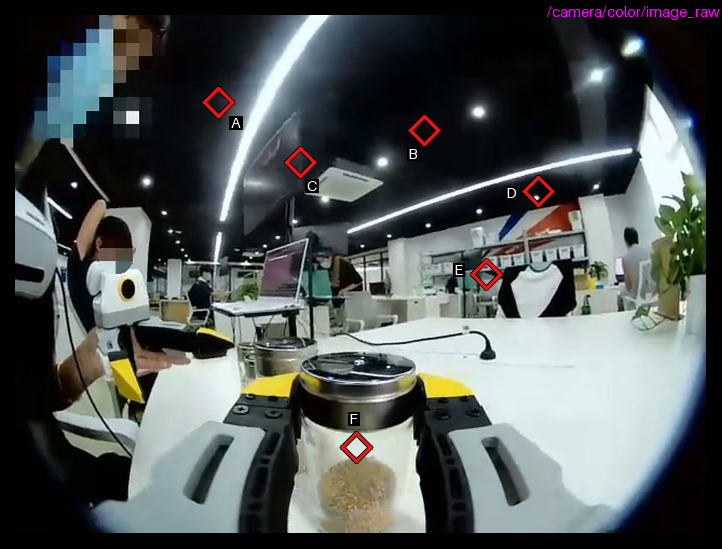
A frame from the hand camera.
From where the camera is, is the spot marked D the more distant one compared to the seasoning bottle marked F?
yes
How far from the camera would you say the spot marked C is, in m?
0.68
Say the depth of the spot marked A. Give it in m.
1.59
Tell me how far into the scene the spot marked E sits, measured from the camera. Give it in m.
4.49
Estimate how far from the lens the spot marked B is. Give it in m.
2.49
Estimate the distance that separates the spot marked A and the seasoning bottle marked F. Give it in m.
2.90
